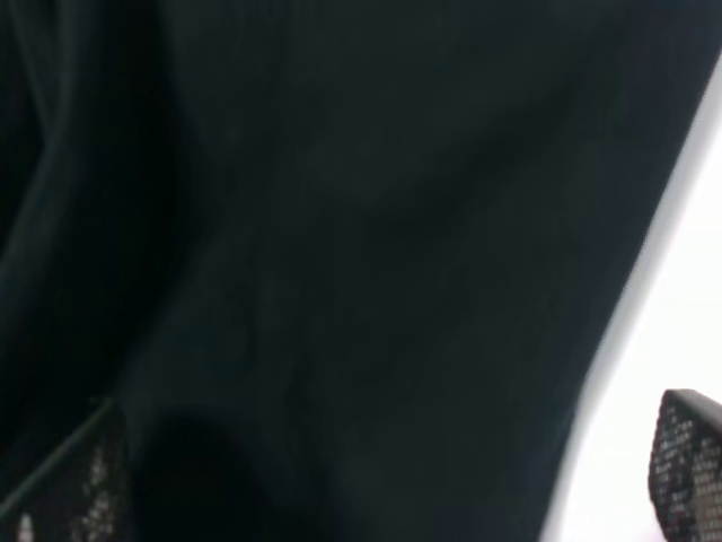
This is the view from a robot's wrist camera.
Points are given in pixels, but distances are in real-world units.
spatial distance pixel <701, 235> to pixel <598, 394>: 53 millimeters
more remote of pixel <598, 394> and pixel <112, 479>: pixel <598, 394>
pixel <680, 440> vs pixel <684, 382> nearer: pixel <680, 440>
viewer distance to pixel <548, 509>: 194 millimeters
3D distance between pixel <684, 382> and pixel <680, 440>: 85 millimeters
